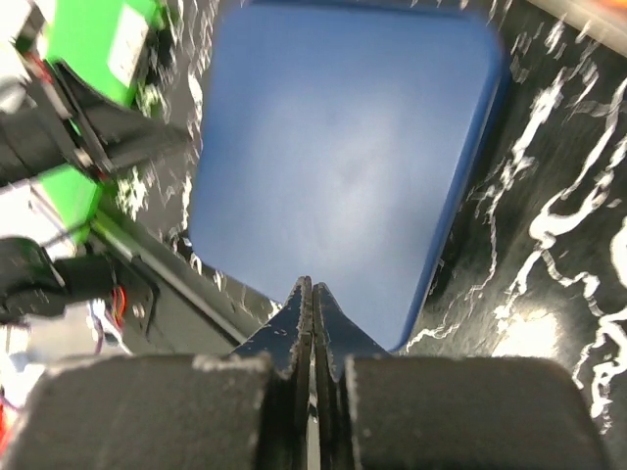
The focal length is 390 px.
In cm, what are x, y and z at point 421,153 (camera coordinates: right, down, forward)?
(5.3, -4.3, 19.3)

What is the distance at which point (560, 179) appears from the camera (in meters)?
0.216

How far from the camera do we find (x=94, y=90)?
12.89 inches

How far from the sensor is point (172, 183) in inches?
16.82

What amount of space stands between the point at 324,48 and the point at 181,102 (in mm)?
246

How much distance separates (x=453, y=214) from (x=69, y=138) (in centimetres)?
30.3

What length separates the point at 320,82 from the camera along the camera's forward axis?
22.2 centimetres

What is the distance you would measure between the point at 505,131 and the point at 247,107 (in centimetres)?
16.5

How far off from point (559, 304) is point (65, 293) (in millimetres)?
474

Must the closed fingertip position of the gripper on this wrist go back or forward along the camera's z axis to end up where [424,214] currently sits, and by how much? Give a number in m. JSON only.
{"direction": "forward", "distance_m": 0.047}

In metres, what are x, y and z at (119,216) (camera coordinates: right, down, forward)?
(-0.260, -0.029, 0.500)

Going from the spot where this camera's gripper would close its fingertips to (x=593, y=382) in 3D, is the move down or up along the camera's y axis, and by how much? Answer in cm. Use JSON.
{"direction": "down", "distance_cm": 6.1}

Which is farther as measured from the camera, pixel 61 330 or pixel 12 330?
pixel 12 330

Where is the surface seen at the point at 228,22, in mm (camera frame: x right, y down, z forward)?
(-61, -150, 263)

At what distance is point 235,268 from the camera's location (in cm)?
27.4

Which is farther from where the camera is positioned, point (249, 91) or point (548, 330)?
point (249, 91)

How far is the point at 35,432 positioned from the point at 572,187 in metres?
0.251

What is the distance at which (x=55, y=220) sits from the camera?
2.006 ft

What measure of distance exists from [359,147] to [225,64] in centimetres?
12.6

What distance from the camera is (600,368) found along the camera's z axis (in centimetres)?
21.1

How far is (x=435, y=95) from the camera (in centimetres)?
18.6

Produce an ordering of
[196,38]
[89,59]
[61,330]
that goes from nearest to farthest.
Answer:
[196,38] < [89,59] < [61,330]

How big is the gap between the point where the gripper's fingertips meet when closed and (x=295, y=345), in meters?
0.065

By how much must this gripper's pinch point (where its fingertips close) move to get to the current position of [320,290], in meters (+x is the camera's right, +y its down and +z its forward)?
(0.003, -0.002, -0.018)

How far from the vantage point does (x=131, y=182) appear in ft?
1.561

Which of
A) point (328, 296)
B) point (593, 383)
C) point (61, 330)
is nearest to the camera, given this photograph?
point (328, 296)

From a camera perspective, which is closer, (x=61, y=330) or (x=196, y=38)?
(x=196, y=38)
